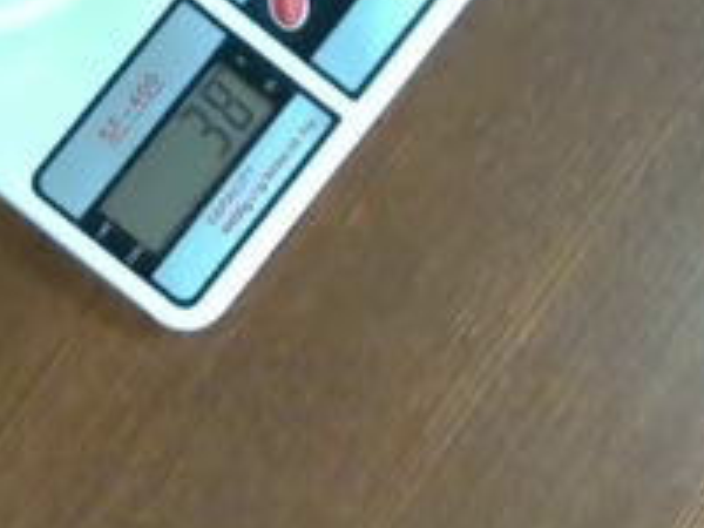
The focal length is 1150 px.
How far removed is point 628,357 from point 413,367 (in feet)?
0.196

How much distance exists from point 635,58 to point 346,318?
4.42 inches

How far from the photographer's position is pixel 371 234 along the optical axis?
0.329m

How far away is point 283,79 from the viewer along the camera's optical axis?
0.315m

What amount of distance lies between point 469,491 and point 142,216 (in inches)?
4.63

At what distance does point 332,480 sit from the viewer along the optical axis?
319 mm

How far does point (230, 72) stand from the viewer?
1.025 feet

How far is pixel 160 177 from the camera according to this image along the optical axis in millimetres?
307

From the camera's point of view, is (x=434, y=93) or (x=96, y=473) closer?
(x=96, y=473)

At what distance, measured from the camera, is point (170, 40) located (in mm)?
309

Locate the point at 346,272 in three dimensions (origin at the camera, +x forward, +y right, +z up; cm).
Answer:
(32.7, -0.3, -0.3)

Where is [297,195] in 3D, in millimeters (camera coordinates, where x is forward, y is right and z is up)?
(313, -16, 19)

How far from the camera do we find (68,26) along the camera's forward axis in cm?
30.5

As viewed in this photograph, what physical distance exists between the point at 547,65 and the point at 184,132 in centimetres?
10.8

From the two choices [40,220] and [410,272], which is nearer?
[40,220]

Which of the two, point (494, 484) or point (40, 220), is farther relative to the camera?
point (494, 484)

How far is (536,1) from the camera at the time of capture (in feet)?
1.126

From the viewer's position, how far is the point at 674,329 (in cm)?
33.3

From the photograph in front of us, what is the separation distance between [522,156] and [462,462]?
3.48 inches

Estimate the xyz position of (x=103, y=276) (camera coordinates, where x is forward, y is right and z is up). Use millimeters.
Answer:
(303, -67, -3)

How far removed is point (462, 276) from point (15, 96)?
0.134 metres
